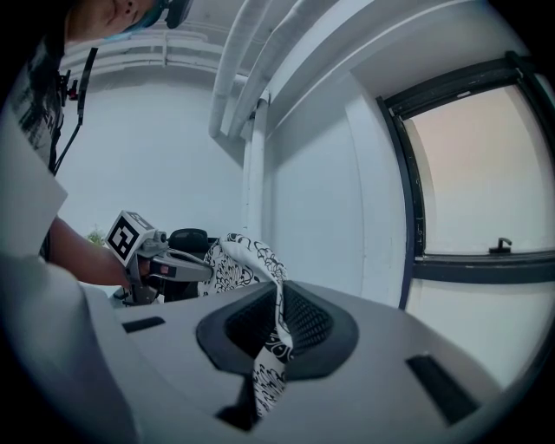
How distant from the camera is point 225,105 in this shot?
794mm

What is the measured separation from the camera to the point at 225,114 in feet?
3.662

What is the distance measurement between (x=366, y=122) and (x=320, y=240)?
52.0 cm

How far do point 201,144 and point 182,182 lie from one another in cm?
42.1

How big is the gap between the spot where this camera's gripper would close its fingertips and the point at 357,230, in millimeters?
430

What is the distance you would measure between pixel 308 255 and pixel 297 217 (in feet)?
0.728

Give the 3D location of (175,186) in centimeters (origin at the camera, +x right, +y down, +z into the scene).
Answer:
(-89.9, -28.7, 94.4)

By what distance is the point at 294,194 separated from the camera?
779 millimetres

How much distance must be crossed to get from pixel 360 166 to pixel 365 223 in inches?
7.98

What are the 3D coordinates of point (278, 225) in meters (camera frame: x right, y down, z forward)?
(-0.004, 0.042, 0.928)

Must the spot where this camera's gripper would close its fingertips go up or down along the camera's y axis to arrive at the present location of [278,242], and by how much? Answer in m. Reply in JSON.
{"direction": "down", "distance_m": 0.113}

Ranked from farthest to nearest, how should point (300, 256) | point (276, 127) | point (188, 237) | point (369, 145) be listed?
point (276, 127)
point (188, 237)
point (300, 256)
point (369, 145)

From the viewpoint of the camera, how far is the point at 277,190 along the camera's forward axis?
95.9 cm

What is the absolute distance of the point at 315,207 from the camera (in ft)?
2.048

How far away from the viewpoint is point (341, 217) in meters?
0.491

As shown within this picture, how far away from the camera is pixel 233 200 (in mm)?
1209

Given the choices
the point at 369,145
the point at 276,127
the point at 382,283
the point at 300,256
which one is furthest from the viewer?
the point at 276,127

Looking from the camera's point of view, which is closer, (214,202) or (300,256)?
(300,256)

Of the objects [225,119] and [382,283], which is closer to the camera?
[382,283]

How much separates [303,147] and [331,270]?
2.205ft

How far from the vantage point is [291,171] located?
0.807 metres

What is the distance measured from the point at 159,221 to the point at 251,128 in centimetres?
107.0

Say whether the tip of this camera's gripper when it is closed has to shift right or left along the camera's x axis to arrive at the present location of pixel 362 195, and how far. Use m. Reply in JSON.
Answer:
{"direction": "right", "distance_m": 0.294}

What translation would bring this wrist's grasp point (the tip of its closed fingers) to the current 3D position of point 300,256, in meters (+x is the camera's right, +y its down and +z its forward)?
(0.124, 0.154, 0.599)

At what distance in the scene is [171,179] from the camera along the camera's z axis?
0.923 meters

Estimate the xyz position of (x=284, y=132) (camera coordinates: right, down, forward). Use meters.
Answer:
(0.036, -0.672, 0.903)

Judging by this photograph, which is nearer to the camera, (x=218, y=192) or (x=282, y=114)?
(x=282, y=114)
